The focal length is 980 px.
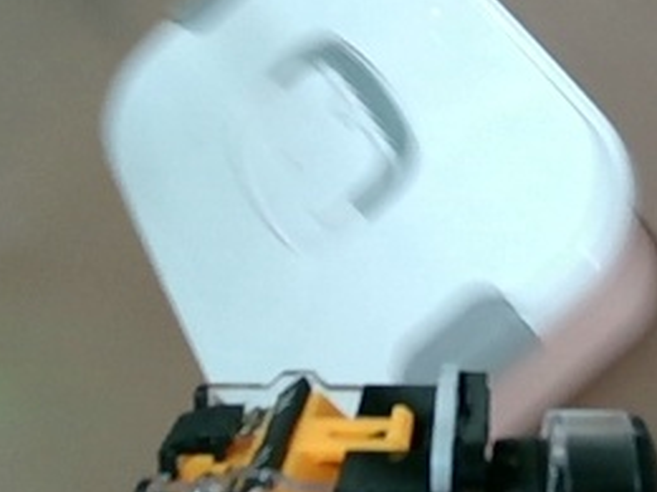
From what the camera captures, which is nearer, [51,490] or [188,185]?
[188,185]

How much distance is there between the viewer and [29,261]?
89.2 centimetres

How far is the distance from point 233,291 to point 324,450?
1.304 feet

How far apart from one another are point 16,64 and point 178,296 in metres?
0.554

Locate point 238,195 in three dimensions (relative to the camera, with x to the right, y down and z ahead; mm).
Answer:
(-47, -28, 550)

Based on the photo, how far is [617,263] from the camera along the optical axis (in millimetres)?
437

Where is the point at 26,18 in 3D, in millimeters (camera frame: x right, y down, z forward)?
(-300, -231, 1034)

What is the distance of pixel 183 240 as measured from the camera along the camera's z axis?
563 mm

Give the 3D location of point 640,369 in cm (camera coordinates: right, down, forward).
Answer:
(17.7, 7.1, 54.2)

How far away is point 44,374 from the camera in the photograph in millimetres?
831

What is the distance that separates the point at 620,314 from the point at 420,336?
0.142 m

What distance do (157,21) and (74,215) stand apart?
0.190 meters

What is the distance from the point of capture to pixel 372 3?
542 mm

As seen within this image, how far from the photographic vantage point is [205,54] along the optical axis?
1.990 ft

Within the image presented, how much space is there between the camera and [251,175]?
1.803 feet

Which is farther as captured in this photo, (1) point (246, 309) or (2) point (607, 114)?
(2) point (607, 114)

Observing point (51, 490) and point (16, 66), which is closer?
point (51, 490)

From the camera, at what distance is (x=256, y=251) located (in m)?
0.529

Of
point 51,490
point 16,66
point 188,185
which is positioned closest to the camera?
point 188,185

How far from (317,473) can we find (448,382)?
2.4 cm

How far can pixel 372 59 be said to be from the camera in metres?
0.528

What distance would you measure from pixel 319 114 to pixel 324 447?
415 millimetres

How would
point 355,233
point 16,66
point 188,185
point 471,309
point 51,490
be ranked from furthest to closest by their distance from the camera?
point 16,66
point 51,490
point 188,185
point 355,233
point 471,309
